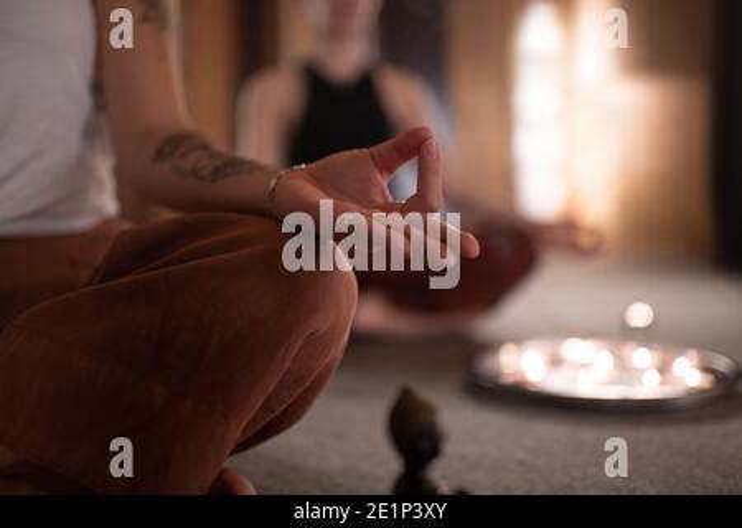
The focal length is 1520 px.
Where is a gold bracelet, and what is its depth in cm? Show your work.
Position in the image: (274, 188)
Edges: (264, 213), (300, 164)
Size in pixels = √((300 − 264)² + (213 − 164)²) = 61 px
Actual size ≈ 5.5 cm
Distance from the camera = focal length × actual size / size in pixels = 1520 × 5.5 / 61 = 137.0 cm
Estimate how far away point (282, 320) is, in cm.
127.6
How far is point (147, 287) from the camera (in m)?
1.29
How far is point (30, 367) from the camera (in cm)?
129.6
